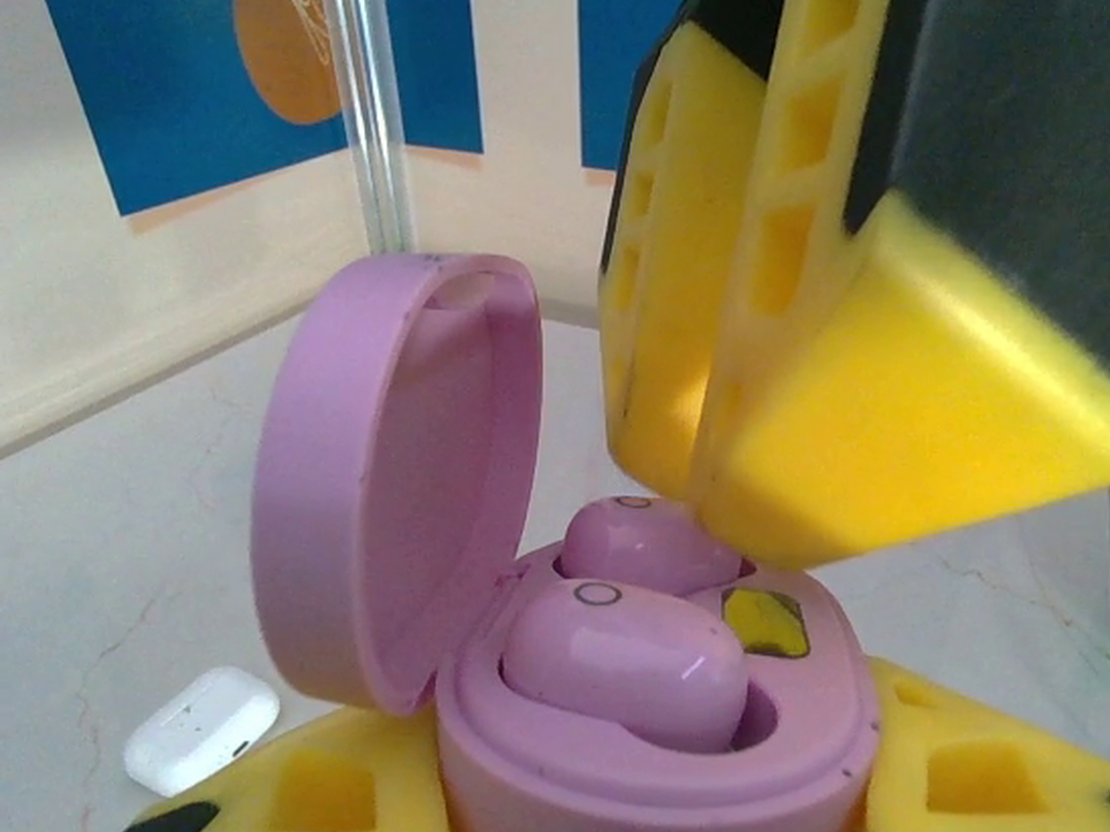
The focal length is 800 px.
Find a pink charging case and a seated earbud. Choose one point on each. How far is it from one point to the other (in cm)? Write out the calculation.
Pink charging case: pixel (402, 418), depth: about 7.9 cm
Seated earbud: pixel (645, 660), depth: about 6.3 cm
Offset in the image plane: about 3.1 cm
Depth offset = 7.9 - 6.3 = 1.6 cm
Straight-line distance = sqrt(offset in the image plane^2 + depth offset^2) = sqrt(3.1^2 + 1.6^2) = 3.5 cm
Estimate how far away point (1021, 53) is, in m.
0.055
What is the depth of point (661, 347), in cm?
10.6
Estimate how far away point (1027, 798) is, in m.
0.064
